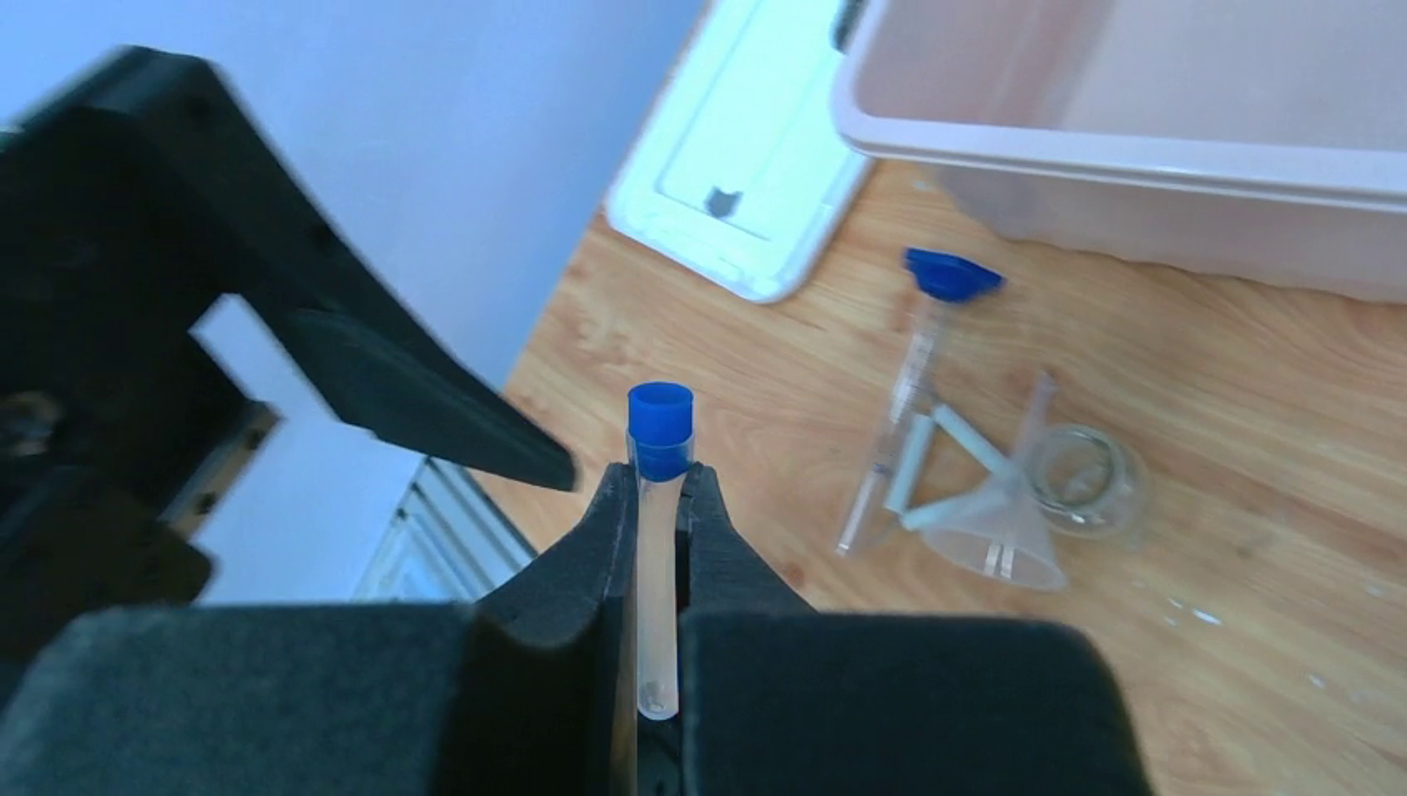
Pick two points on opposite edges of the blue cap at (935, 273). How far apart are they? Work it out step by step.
Real size ≈ 4.3 cm
Edge pixels: (907, 264), (988, 291)
Size in the image = √((988 − 907)² + (291 − 264)²) = 85 px
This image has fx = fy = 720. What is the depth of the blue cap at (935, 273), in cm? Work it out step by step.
Distance = focal length × real size / size in the image = 720 × 4.3 / 85 = 36.4 cm
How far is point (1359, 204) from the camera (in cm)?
19.0
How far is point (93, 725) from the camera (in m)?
0.03
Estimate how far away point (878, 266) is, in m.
0.44
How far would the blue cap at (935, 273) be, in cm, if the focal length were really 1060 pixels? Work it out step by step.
Distance = focal length × real size / size in the image = 1060 × 4.3 / 85 = 53.6 cm
